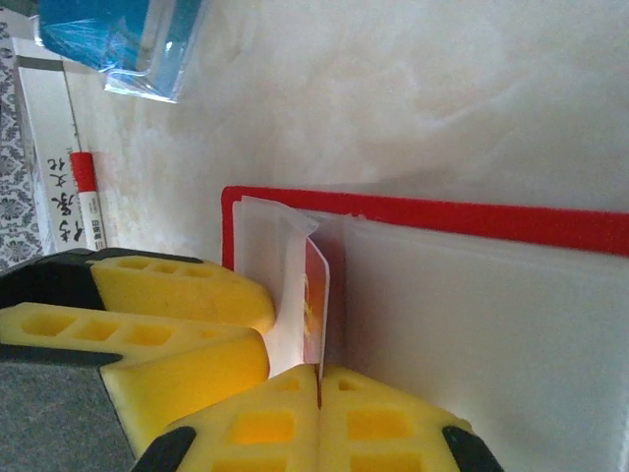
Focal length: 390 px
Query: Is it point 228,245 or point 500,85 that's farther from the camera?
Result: Point 228,245.
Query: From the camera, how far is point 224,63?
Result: 148 mm.
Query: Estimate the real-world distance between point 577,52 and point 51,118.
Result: 474 mm.
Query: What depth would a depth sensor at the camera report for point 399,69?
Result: 87 mm.
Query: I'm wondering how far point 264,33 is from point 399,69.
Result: 59 mm.
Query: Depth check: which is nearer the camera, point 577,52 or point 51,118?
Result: Point 577,52.
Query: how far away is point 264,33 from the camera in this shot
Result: 125 mm.
